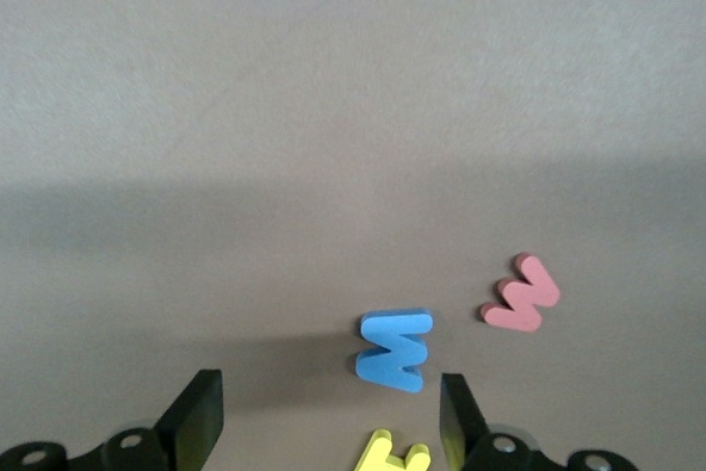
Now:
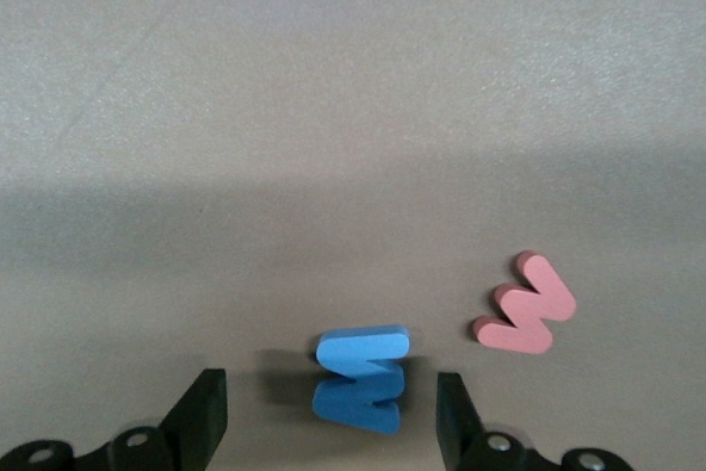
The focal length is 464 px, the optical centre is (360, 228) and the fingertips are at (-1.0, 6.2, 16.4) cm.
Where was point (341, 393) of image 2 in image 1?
[378, 360]
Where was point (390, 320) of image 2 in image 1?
[417, 304]
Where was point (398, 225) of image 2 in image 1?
[417, 228]
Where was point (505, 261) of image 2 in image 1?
[506, 260]
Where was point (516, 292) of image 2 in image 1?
[515, 284]
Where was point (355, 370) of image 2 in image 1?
[390, 342]
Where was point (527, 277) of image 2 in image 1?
[523, 273]
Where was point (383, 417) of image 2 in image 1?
[409, 379]
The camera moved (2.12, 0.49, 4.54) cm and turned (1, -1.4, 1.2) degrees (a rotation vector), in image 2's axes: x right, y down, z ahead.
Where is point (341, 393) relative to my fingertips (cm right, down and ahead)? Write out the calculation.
Match in image 1: (378, 360)
Lens distortion: small
With the camera's turn undone = (378, 360) rotated by (-1, 1.4, -1.2) degrees = (392, 368)
Parallax in x = 392 − 341 = 51 px
Pixels from centre = 392 − 360 = 32 px
Depth = (focal length × move right − pixels from centre × move ahead) ÷ parallax = (464 × 2.12 − 32 × 4.54) ÷ 51 = (983.68 − 145.28) ÷ 51 = 838.4 ÷ 51 = 16.4 cm
Right of the camera = (x − centre x) × depth ÷ focal length = (341 − 360) × 16.4 ÷ 464 = -0.7 cm
Down from the camera = (y − centre y) × depth ÷ focal length = (393 − 228) × 16.4 ÷ 464 = 5.8 cm
Offset = (right, down, depth) − fingertips = (-0.7, 5.8, 16.4) − (-1.0, 6.2, 16.4) = (0.3, -0.4, 0.0) cm
Would closing now pinch that exact spot? yes
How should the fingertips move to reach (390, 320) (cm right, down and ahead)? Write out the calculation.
Match in image 1: (417, 304)
Lens distortion: small
With the camera's turn undone = (417, 304) rotated by (-1, 1.4, -1.2) degrees = (430, 311)
Parallax in x = 430 − 390 = 40 px
Pixels from centre = 430 − 360 = 70 px
Depth = (focal length × move right − pixels from centre × move ahead) ÷ parallax = (464 × 2.12 − 70 × 4.54) ÷ 40 = (983.68 − 317.8) ÷ 40 = 665.88 ÷ 40 = 16.6 cm
Right of the camera = (x − centre x) × depth ÷ focal length = (390 − 360) × 16.6 ÷ 464 = 1.1 cm
Down from the camera = (y − centre y) × depth ÷ focal length = (320 − 228) × 16.6 ÷ 464 = 3.3 cm
Offset = (right, down, depth) − fingertips = (1.1, 3.3, 16.6) − (-1.0, 6.2, 16.4) = (2.1, -2.9, 0.2) cm
Would closing now pinch that exact spot? no
